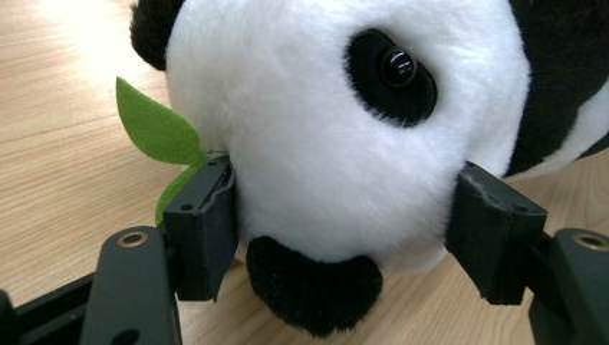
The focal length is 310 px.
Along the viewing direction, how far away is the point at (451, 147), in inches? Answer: about 2.8 in
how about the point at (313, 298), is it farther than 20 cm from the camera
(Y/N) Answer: N
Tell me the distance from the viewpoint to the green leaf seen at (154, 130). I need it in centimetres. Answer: about 9.4 cm
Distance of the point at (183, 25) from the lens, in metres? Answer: about 0.087 m
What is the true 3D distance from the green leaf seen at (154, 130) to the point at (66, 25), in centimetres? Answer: about 16.2 cm
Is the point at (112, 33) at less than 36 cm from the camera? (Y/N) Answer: Y
